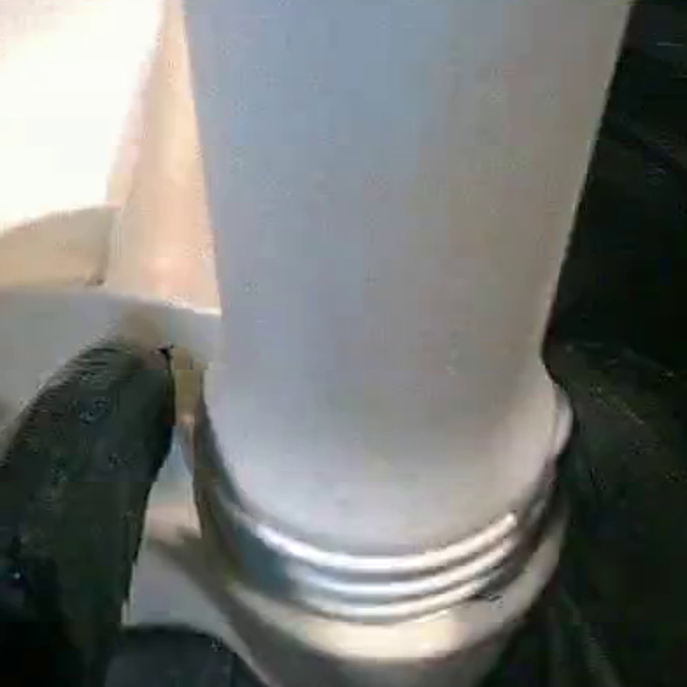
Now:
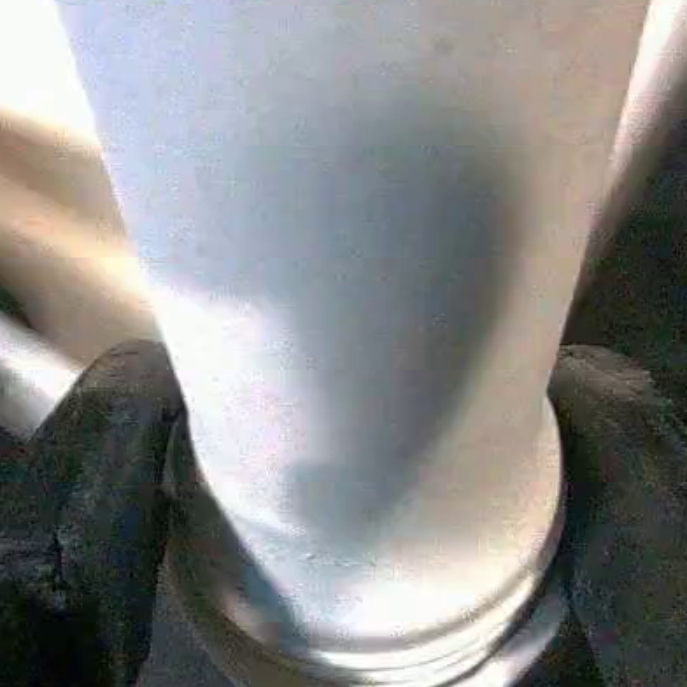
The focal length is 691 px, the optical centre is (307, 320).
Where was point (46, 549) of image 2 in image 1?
on the gripper
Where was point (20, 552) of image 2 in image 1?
on the gripper
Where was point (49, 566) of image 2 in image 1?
on the gripper
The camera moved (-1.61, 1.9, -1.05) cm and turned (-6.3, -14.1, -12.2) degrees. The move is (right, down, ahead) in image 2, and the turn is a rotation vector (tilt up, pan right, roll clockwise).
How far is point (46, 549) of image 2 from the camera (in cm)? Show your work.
Match in image 1: it moves with the camera, so can't triangulate
Estimated depth ≈ 6.3 cm
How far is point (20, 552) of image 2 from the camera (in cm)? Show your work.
Match in image 1: it moves with the camera, so can't triangulate
Estimated depth ≈ 6.2 cm
